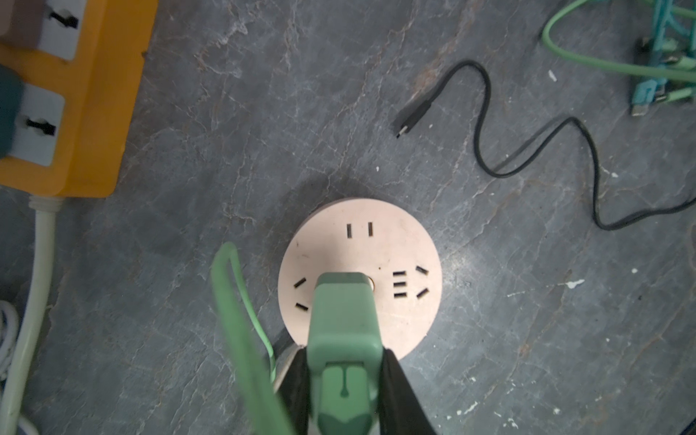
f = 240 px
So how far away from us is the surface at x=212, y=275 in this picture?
16.3 centimeters or so.
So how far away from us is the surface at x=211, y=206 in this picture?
15.9 centimeters or so.
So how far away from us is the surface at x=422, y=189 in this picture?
17.4 centimeters or so.
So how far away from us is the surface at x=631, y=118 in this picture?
18.7 centimeters or so.
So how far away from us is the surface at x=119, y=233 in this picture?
15.5 centimeters or so.
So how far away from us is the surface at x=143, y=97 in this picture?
14.9 centimeters or so.
